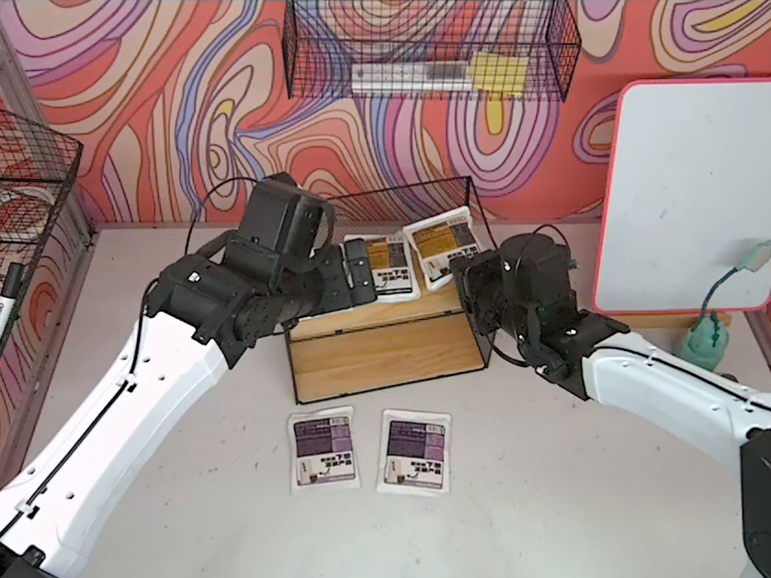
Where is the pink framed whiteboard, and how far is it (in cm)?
(687, 190), 96.3 cm
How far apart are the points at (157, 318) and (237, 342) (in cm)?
6.1
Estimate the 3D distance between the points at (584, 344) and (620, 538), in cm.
36.7
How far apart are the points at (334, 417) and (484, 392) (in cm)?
23.1
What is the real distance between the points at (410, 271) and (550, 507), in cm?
36.8
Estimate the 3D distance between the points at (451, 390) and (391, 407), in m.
0.10
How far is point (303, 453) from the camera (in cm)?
93.3
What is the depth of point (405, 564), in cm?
85.3
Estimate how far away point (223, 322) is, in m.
0.49
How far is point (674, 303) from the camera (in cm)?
103.5
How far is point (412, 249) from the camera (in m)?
0.93
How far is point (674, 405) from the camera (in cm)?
55.9
